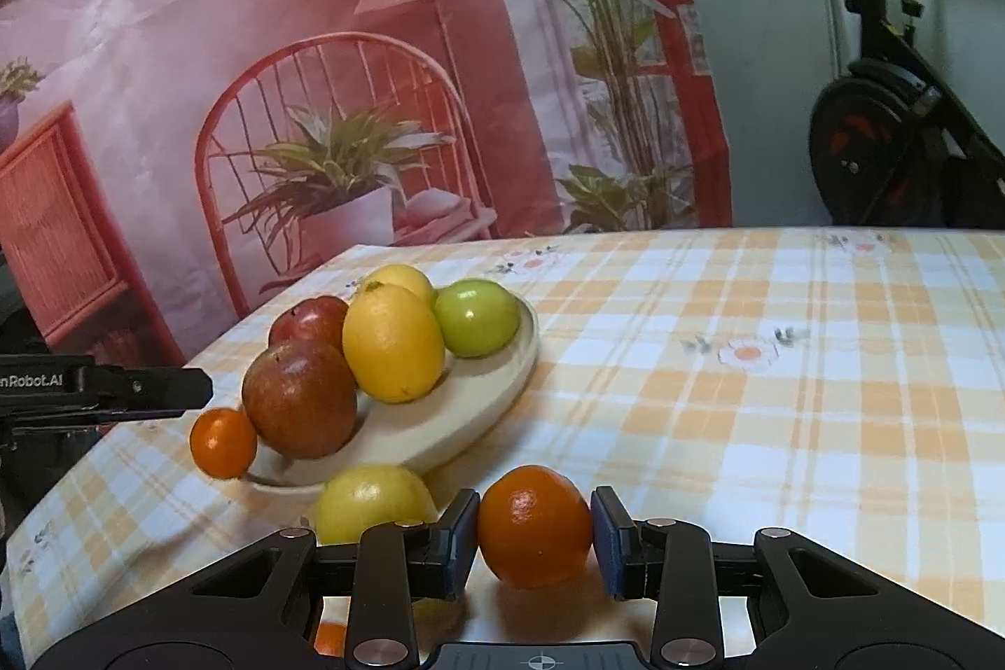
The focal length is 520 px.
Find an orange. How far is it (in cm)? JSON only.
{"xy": [536, 526], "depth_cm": 13.1}
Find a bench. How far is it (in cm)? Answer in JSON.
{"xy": [840, 420], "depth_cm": 19.3}
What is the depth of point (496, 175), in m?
0.78
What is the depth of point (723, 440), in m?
0.21
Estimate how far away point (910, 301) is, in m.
0.24
